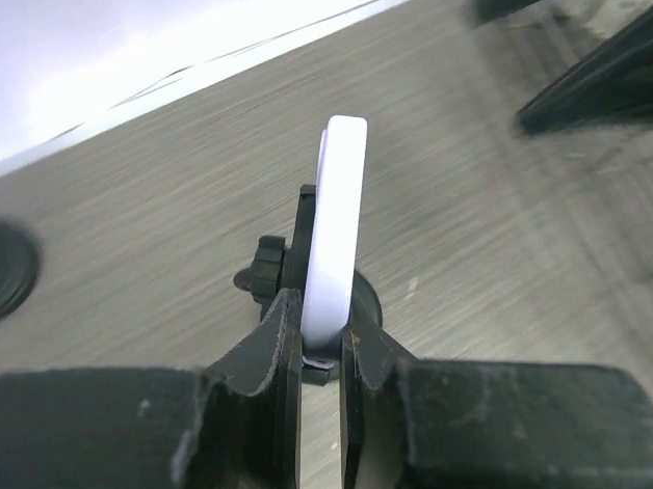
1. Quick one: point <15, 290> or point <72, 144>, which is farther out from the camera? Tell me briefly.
Point <72, 144>, it's more distant.
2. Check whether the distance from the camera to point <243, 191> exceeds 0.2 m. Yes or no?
Yes
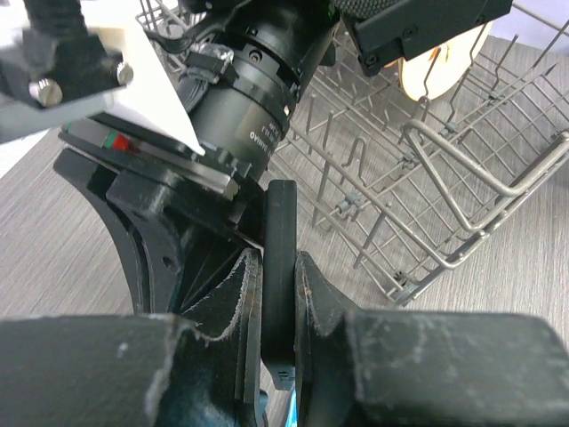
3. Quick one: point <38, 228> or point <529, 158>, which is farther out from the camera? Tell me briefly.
Point <529, 158>, it's more distant.
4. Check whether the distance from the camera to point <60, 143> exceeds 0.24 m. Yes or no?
Yes
